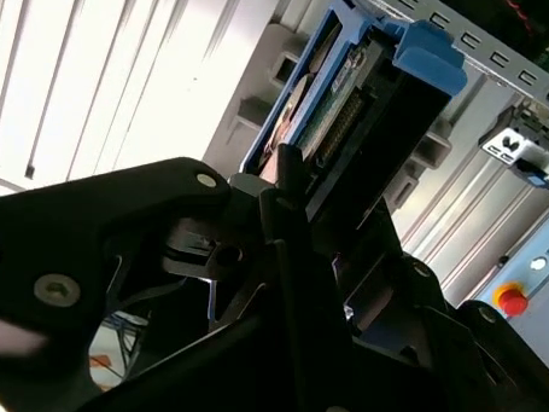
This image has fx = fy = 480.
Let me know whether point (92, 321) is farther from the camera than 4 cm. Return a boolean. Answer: True
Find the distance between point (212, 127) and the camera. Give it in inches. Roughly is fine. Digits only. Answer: 19
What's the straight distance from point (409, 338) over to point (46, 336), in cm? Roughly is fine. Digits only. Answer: 7
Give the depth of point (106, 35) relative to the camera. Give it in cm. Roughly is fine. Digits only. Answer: 45
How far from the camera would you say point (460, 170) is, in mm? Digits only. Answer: 499
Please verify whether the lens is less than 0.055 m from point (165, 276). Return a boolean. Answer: False
